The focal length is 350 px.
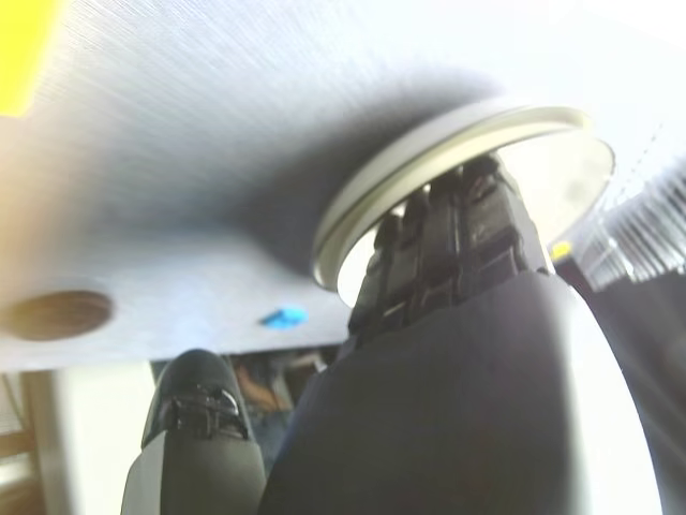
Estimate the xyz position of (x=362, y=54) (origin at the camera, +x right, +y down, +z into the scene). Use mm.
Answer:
(-2, -78, 125)

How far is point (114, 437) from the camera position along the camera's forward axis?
46.2 centimetres

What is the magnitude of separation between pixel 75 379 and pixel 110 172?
1.653 feet

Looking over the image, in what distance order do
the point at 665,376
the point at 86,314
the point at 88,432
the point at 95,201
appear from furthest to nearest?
the point at 665,376 > the point at 88,432 > the point at 86,314 > the point at 95,201

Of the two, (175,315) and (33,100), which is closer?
(33,100)

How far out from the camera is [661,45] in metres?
0.197

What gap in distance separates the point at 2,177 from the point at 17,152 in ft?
0.041

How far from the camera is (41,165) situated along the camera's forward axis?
0.365 feet

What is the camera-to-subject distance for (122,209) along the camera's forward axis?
0.142 m

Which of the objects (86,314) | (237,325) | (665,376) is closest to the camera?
(86,314)

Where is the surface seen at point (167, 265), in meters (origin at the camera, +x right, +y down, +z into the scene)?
(-0.107, -0.005, 0.189)

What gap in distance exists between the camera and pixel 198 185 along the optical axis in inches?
5.78

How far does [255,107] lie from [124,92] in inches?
1.55

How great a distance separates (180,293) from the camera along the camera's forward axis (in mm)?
223

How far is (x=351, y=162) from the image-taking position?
6.94 inches

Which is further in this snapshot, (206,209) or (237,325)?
(237,325)

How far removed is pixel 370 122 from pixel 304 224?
7.7 cm

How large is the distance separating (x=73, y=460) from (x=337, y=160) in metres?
0.547

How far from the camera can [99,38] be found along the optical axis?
89 millimetres

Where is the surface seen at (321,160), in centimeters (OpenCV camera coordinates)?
(-2.1, -5.3, 16.5)

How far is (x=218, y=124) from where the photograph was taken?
0.125 metres

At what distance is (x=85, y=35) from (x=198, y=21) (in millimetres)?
28

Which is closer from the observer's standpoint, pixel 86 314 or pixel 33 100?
pixel 33 100
